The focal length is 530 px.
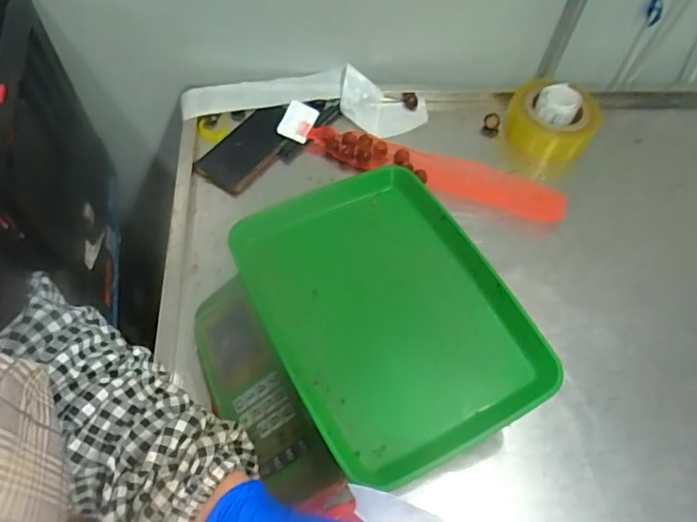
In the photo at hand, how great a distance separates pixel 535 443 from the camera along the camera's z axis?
1.828ft

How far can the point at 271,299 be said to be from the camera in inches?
20.04

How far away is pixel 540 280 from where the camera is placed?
0.665 metres

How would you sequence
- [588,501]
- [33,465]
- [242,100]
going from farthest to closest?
1. [242,100]
2. [588,501]
3. [33,465]

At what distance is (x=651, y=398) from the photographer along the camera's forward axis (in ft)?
1.956

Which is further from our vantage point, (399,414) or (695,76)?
(695,76)

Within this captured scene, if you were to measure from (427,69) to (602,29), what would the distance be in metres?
0.268

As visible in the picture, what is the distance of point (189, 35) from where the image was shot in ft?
2.625

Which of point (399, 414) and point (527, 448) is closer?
point (399, 414)

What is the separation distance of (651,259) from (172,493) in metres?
0.659

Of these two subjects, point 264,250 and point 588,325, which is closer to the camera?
point 264,250

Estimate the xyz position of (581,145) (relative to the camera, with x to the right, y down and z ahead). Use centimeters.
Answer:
(33.5, -16.7, 76.5)

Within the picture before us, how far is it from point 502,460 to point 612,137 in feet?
1.800

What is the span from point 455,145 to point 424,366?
443mm

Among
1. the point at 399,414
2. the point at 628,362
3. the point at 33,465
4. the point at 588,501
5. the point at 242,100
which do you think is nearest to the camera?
the point at 33,465

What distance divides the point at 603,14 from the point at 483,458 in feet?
2.194

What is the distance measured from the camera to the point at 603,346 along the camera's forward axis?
0.628 metres

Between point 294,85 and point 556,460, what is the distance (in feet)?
2.057

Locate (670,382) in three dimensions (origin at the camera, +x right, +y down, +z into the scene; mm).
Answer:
(367, 139, 608)

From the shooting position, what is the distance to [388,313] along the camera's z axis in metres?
0.523

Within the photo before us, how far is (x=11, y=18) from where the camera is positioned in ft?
2.138

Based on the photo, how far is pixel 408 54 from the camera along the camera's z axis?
839 mm

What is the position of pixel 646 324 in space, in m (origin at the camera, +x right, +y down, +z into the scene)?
(0.362, 0.078, 0.648)
